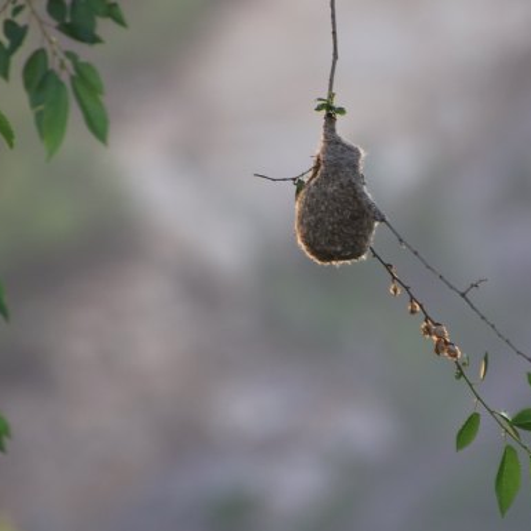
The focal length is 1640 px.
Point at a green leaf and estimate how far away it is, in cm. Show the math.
Position in the image: (51, 111)
Edge pixels: (51, 71), (51, 156)
Size in the image = 156 − 71 = 85 px
True size ≈ 8.5 cm
Depth = focal length × true size / size in the image = 1640 × 8.5 / 85 = 164.0 cm
